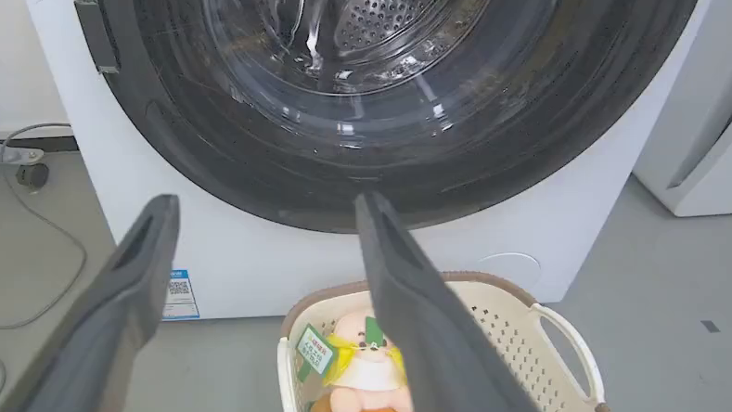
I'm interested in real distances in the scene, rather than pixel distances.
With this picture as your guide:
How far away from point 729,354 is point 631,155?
0.373 m

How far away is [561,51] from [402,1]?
0.148 metres

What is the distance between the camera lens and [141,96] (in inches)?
14.62

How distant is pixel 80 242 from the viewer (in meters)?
0.773

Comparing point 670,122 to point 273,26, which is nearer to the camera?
point 273,26

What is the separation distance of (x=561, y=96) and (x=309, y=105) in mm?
235

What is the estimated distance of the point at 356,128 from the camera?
48.3 centimetres

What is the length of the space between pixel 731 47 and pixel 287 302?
765 mm

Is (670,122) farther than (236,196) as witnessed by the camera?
Yes

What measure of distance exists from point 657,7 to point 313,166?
31.4 cm

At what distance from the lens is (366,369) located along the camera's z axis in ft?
1.657

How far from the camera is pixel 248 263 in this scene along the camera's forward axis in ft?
1.880

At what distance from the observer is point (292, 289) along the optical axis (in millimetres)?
616

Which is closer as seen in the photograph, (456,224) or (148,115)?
(148,115)

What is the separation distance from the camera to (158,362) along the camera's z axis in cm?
61.7

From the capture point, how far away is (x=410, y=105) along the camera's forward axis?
1.593ft

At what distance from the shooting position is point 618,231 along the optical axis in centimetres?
88.7

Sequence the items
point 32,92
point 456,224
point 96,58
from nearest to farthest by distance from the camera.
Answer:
point 96,58, point 456,224, point 32,92

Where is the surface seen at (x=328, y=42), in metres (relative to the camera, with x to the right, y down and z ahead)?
(-0.037, -0.162, 0.441)

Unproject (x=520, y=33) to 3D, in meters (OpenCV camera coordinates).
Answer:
(0.141, -0.161, 0.443)

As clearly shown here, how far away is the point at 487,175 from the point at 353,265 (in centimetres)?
21.2

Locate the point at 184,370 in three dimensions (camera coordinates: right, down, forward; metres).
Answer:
(-0.255, 0.234, 0.612)

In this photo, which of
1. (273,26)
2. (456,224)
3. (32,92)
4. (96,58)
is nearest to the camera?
(96,58)
